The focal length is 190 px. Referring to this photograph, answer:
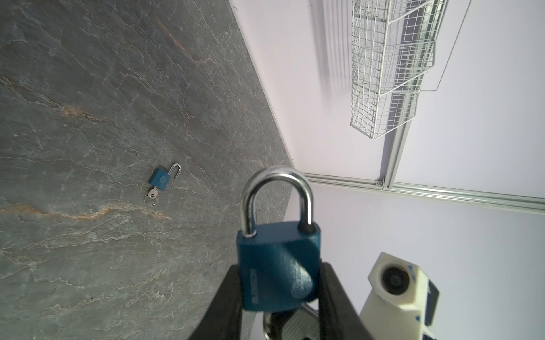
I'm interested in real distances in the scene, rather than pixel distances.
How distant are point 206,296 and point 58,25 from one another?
0.465 metres

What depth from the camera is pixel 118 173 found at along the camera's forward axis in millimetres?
251

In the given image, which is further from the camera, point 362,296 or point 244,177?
point 362,296

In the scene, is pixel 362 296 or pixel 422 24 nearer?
pixel 422 24

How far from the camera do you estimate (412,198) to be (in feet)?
2.514

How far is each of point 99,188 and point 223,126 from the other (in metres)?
0.243

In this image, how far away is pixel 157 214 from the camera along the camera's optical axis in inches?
11.98

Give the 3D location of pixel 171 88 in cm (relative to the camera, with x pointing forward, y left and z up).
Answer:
(30.9, 16.9, 11.9)

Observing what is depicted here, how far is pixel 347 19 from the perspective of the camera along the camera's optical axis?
416mm

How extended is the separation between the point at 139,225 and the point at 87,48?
215 mm

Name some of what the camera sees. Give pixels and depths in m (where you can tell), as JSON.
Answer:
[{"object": "silver shackle", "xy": [277, 189]}, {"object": "key", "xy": [297, 322], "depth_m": 0.094}, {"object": "blue padlock", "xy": [277, 262], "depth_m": 0.080}]

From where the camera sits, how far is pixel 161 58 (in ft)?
0.953

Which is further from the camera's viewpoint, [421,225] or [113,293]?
[421,225]

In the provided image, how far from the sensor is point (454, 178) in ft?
2.202

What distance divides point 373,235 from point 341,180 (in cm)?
24.7

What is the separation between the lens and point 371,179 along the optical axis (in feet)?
2.718

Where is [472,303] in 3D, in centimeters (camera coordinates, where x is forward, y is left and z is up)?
(55.9, -57.4, -37.3)

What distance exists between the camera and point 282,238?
8.0 centimetres
